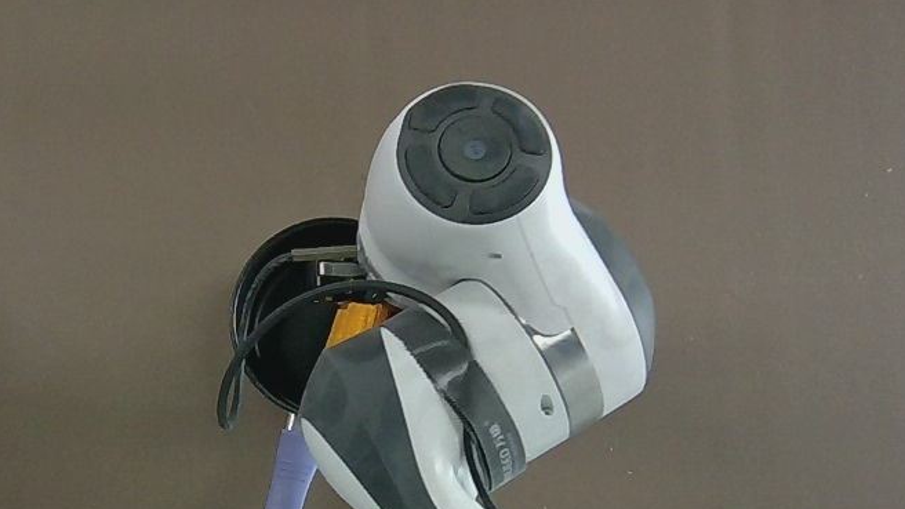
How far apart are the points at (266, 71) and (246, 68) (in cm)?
2.0
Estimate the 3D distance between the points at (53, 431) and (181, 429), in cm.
11.5
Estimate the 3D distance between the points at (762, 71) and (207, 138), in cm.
52.3
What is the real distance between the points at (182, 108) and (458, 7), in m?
0.276
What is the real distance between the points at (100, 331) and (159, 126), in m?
0.201
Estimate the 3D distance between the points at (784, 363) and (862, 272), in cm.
11.9
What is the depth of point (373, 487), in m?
0.427
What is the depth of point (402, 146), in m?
0.417
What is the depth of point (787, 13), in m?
0.889
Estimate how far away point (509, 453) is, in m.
0.447
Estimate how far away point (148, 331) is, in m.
0.858
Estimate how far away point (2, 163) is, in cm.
88.1
